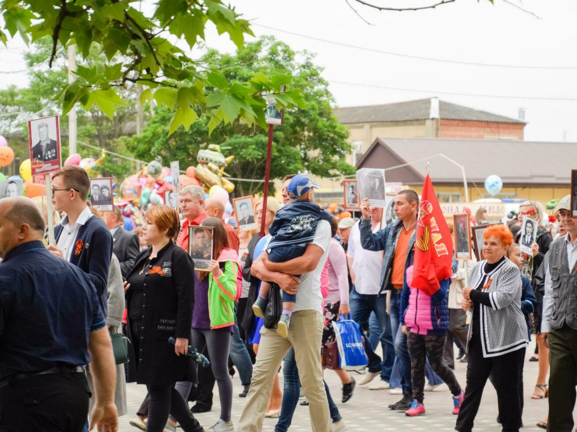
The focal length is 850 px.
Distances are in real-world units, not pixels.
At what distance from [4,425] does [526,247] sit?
7.11 meters

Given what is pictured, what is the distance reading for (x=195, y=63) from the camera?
14.7 ft

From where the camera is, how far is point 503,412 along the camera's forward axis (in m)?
6.97

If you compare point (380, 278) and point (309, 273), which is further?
point (380, 278)

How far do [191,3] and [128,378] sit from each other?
3.87 metres

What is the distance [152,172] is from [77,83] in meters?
19.7

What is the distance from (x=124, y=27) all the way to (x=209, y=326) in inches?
159

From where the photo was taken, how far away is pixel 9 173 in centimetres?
6818

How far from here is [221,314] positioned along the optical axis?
24.7ft

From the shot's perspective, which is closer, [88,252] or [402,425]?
[88,252]

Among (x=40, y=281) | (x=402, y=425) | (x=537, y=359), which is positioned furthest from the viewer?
(x=537, y=359)

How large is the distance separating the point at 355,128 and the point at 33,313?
72.3m

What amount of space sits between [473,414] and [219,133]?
125 ft

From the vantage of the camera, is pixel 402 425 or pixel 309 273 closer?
pixel 309 273

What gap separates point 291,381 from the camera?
22.7 feet

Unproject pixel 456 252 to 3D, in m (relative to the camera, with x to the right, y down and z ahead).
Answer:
(1.91, 0.41, 9.71)

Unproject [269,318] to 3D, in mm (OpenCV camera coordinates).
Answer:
(-143, 756, 6292)

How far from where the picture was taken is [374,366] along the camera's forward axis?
10623mm

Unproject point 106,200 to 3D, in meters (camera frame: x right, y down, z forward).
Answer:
(-2.36, -0.20, 11.08)

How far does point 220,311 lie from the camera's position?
7533 mm

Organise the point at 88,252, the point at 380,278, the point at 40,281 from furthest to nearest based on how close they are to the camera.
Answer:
the point at 380,278, the point at 88,252, the point at 40,281

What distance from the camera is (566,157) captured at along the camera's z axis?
55.7m

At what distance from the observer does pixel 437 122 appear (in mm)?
68268
